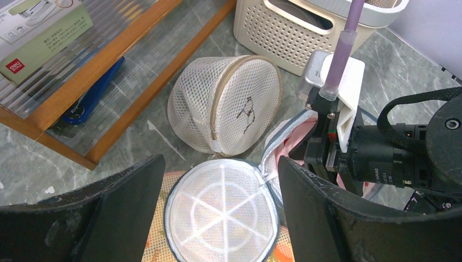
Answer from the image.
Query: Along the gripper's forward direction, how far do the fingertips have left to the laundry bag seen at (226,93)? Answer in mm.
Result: 146 mm
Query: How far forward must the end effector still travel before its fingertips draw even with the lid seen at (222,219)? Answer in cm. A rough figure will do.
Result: 3 cm
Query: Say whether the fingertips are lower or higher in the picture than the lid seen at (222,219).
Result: higher
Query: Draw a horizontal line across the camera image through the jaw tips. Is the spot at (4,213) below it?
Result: yes
